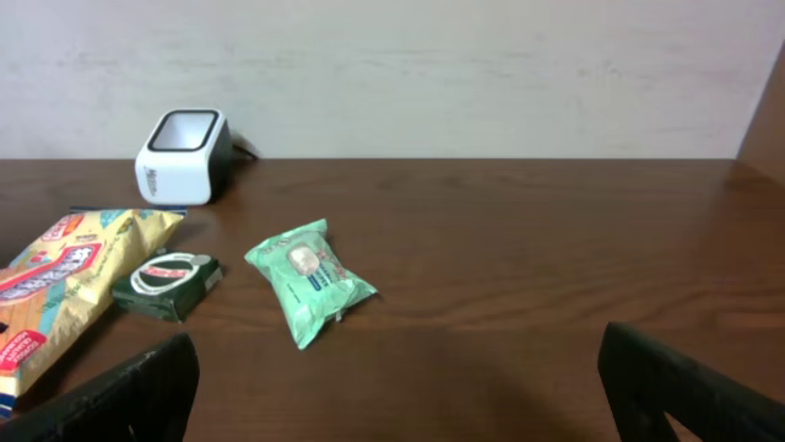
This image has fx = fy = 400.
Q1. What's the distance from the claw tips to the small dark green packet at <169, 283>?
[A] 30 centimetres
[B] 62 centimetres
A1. A

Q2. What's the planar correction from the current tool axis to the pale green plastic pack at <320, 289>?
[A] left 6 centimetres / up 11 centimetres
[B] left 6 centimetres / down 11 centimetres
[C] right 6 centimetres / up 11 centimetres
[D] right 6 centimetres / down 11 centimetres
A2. B

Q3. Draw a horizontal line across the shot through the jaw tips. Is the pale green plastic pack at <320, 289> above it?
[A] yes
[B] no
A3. A

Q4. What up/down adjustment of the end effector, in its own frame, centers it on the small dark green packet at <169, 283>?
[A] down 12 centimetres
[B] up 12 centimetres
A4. A

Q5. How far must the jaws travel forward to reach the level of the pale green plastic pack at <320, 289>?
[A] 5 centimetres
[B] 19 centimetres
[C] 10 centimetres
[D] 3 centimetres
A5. B

